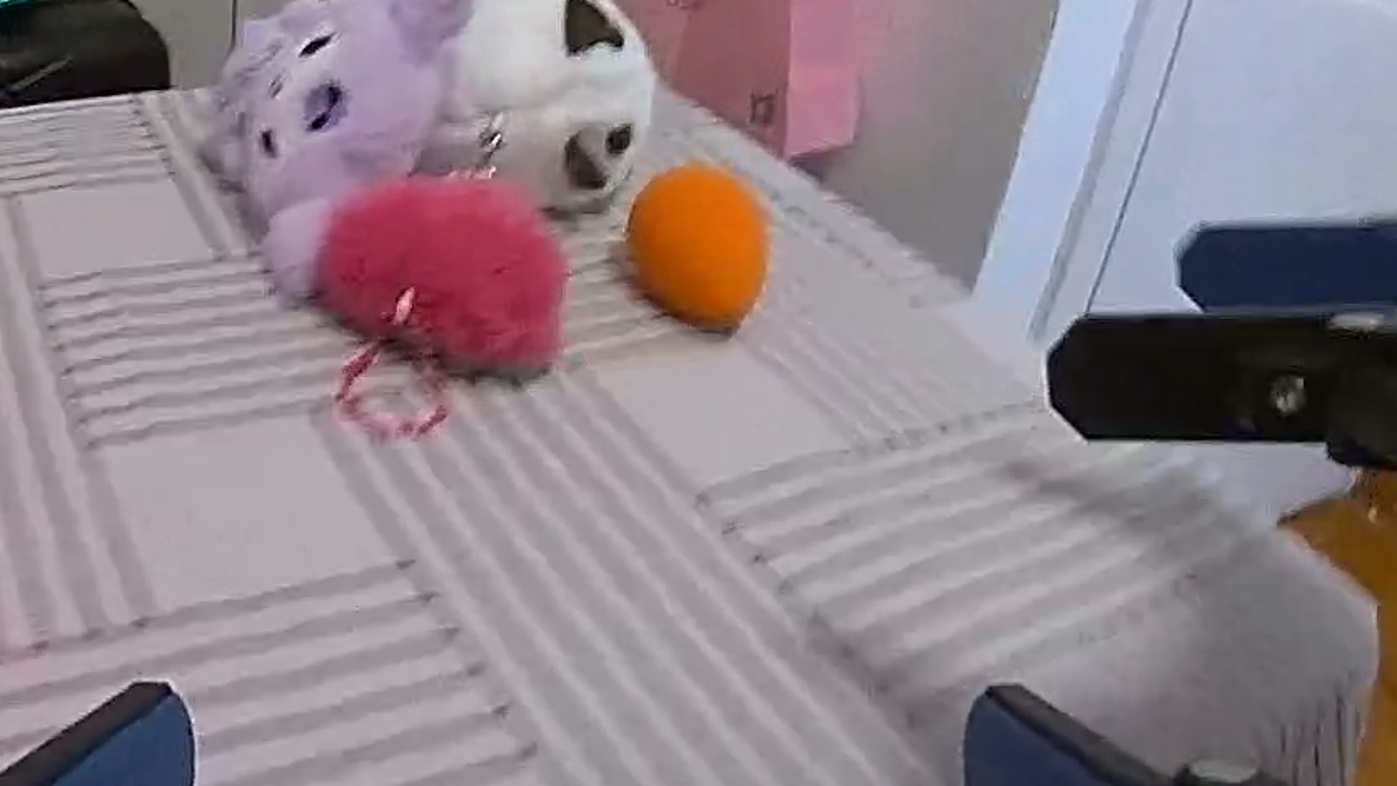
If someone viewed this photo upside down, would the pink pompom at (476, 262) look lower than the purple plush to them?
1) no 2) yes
1) no
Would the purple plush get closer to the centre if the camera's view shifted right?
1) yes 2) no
2) no
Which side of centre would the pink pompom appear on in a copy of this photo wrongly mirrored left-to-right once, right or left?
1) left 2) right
2) right
